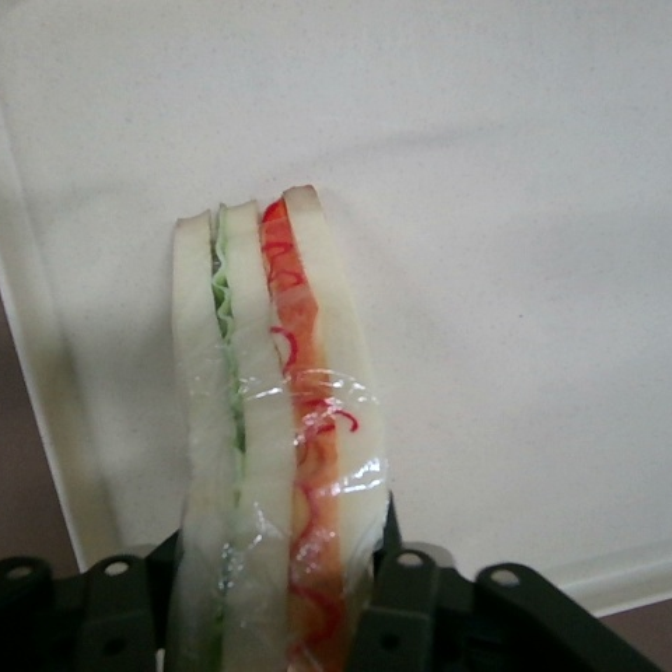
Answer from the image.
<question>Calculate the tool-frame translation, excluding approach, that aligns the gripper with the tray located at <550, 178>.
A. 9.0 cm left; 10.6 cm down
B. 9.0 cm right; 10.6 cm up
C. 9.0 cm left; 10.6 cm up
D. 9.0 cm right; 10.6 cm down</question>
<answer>B.</answer>
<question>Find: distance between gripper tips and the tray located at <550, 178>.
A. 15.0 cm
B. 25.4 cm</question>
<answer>A.</answer>
